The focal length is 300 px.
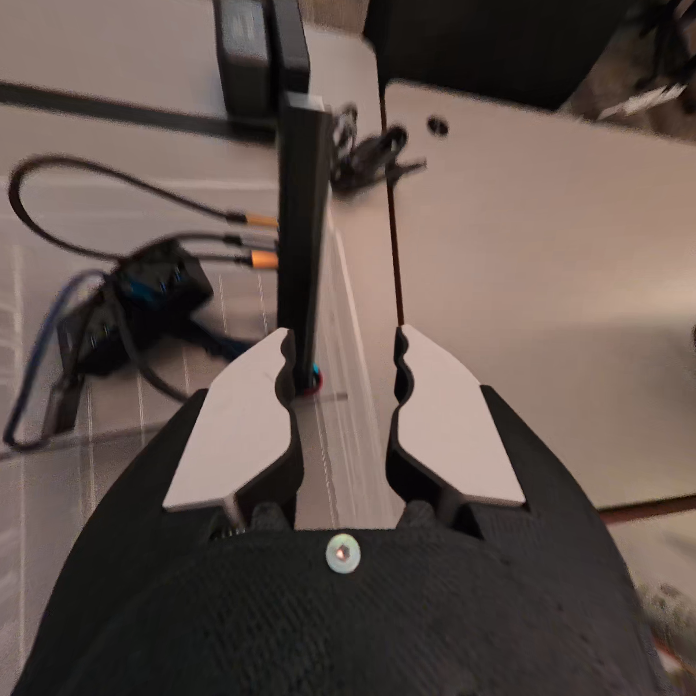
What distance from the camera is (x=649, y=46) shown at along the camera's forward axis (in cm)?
184.1

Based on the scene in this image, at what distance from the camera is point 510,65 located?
52.3 cm

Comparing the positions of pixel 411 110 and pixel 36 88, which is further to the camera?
pixel 411 110

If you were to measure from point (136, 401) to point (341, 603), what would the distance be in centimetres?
25.8

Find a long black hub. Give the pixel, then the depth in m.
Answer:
(300,225), 0.159 m

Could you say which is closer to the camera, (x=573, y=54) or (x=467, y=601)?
(x=467, y=601)

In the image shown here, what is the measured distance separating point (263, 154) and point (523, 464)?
0.356 m

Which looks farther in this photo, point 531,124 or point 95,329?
point 531,124

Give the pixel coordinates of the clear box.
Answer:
(110, 423)

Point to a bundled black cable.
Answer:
(369, 156)

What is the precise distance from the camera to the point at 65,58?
0.279 m

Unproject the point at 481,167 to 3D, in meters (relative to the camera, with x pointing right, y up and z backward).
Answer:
(0.186, 0.251, -0.413)

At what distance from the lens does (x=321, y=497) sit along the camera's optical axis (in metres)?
0.257

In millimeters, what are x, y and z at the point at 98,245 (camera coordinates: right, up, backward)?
(-215, 89, -254)

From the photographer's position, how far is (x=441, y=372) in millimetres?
98

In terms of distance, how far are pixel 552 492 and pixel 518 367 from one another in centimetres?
34.0

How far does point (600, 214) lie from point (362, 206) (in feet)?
1.270

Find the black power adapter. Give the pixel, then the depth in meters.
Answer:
(247, 42), 0.259 meters

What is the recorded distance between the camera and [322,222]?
0.530 feet

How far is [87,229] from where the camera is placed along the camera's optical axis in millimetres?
255

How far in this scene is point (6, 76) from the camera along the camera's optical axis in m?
0.263
